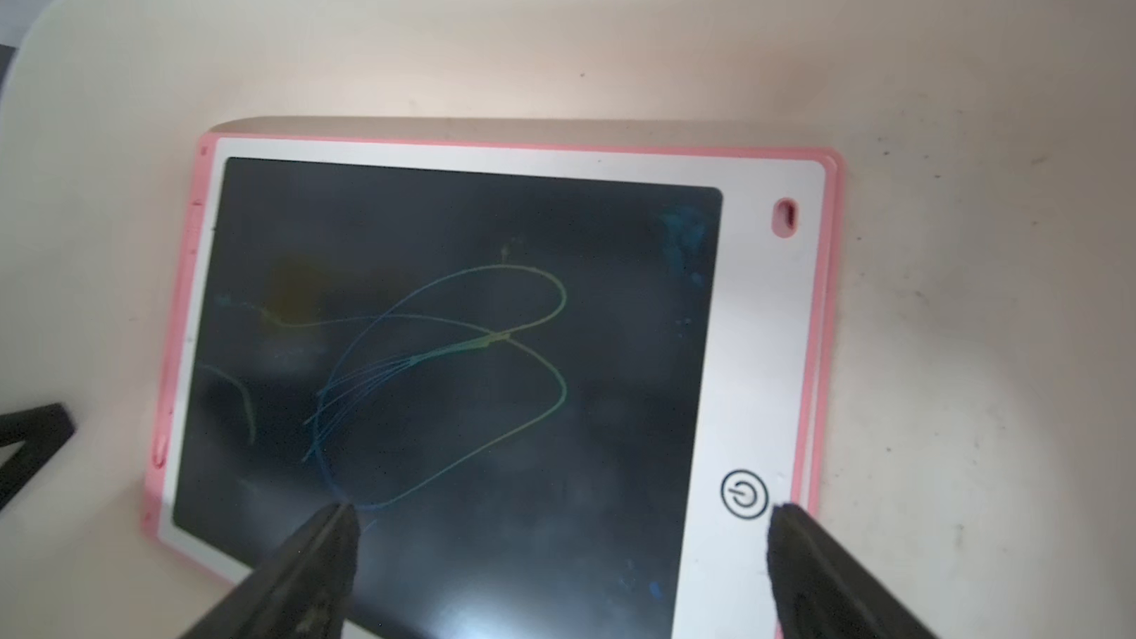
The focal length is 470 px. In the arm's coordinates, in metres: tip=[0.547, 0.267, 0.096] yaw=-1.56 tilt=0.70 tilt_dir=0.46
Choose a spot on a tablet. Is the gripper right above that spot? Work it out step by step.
Tablet: pixel (506, 346)
Going straight down, the gripper lands at: (626, 462)
Offset right in the picture ≈ -0.042 m
Offset up in the picture ≈ 0.033 m
Picture right, in the arm's axes = (cos(yaw), sin(yaw)) = (cos(-1.56), sin(-1.56)) = (0.011, -1.000)
Picture up, in the arm's axes = (-sin(yaw), cos(yaw)) = (1.000, 0.011)
Move = offset right × picture right + offset up × picture up = -0.042 × (0.011, -1.000) + 0.033 × (1.000, 0.011) = (0.033, 0.042) m
Goal = tip + move = (0.547, 0.267) + (0.033, 0.042) = (0.580, 0.309) m
Distance to move = √(0.033² + 0.042²) = 0.053 m
Lined up (within 0.02 m)? 0.053 ≥ 0.02, so no
